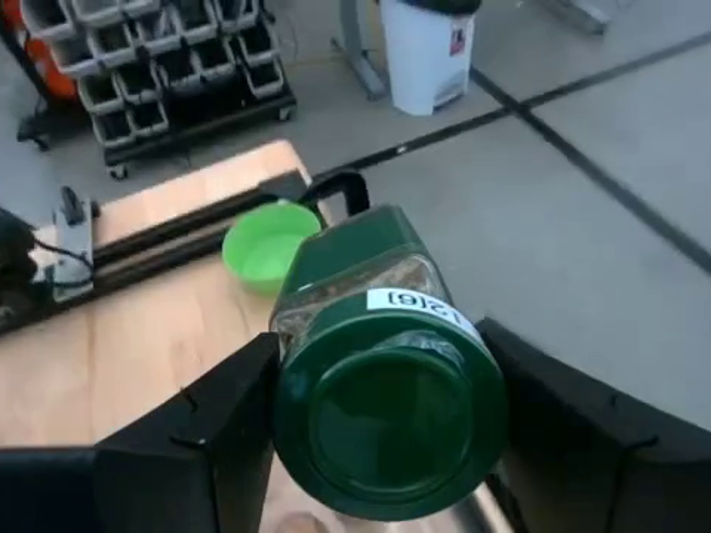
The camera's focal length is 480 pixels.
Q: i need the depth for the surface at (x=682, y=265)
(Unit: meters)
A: 1.52 m
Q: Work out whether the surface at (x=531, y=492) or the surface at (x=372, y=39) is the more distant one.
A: the surface at (x=372, y=39)
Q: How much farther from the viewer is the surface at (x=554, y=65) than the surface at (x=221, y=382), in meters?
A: 2.24 m
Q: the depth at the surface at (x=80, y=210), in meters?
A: 0.66 m
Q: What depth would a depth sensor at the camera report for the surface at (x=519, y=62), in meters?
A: 2.37 m
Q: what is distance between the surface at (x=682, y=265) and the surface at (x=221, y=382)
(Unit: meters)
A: 1.77 m
